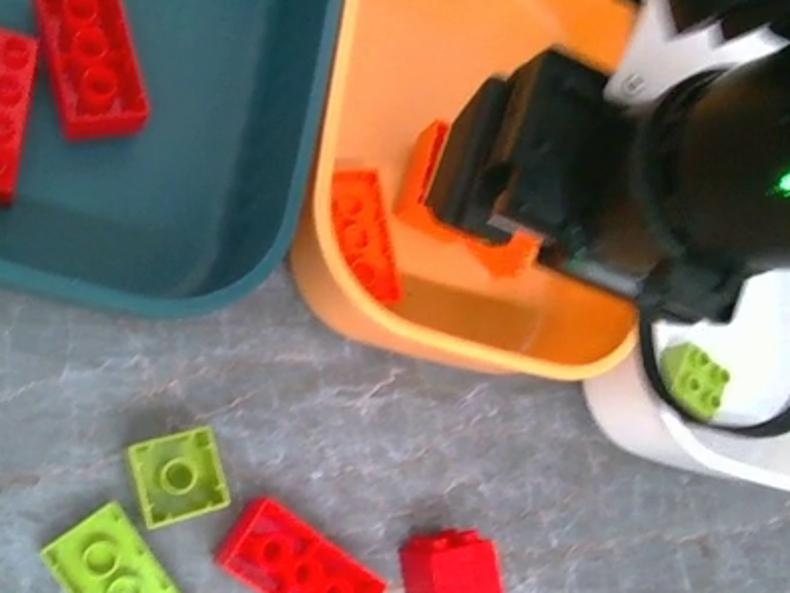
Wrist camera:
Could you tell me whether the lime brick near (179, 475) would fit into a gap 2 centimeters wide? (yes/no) no
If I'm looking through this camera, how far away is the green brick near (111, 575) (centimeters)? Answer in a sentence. In this image, the depth of the green brick near (111, 575) is roughly 29.5 centimeters.
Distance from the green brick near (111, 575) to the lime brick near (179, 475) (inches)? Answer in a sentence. The distance separating the lime brick near (179, 475) and the green brick near (111, 575) is roughly 1.8 inches.
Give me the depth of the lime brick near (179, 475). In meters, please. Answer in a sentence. Looking through the camera, the lime brick near (179, 475) is about 0.303 meters away.
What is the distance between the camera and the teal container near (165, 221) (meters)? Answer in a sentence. The estimated depth of the teal container near (165, 221) from the camera is 0.332 meters.
